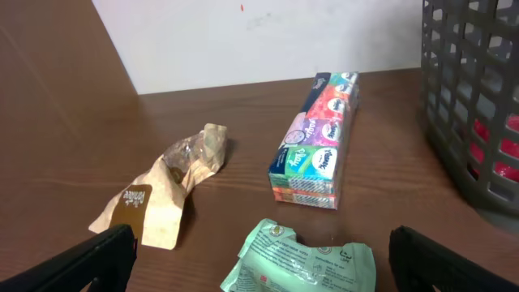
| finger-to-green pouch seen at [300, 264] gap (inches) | 5 |
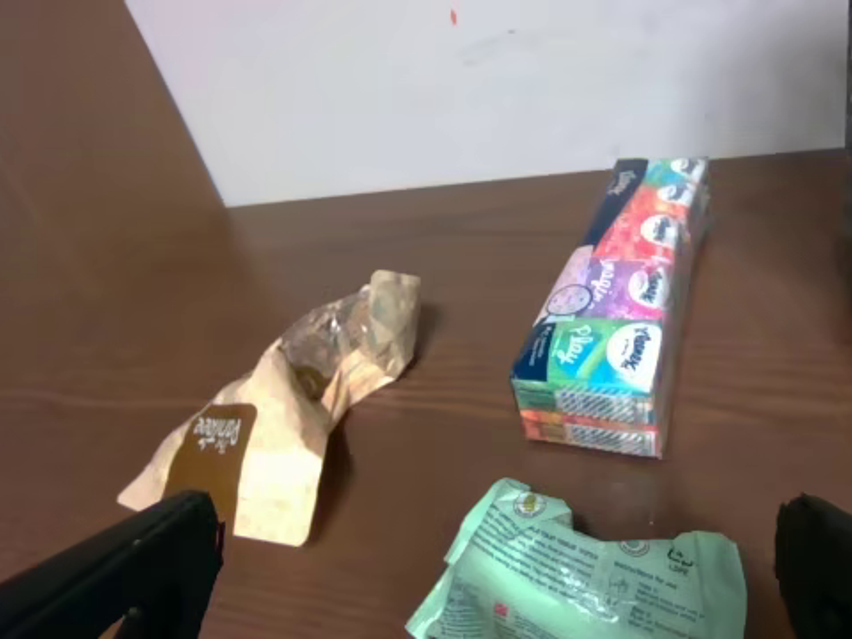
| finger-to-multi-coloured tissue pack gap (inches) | 9 |
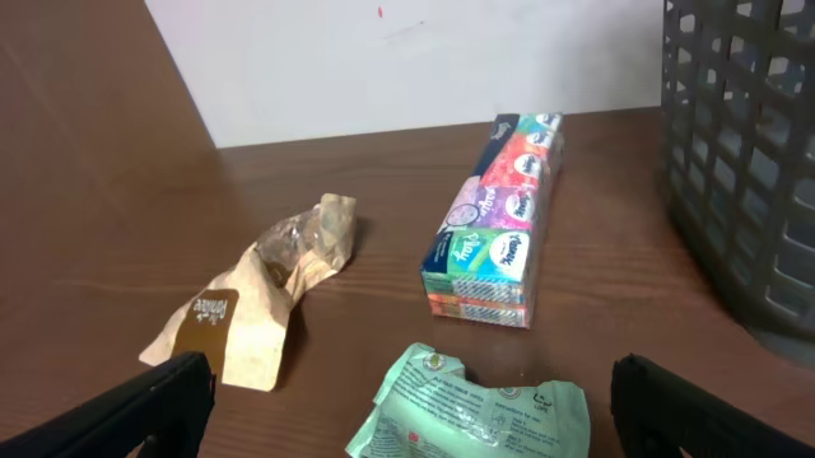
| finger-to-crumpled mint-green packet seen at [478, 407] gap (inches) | 5 |
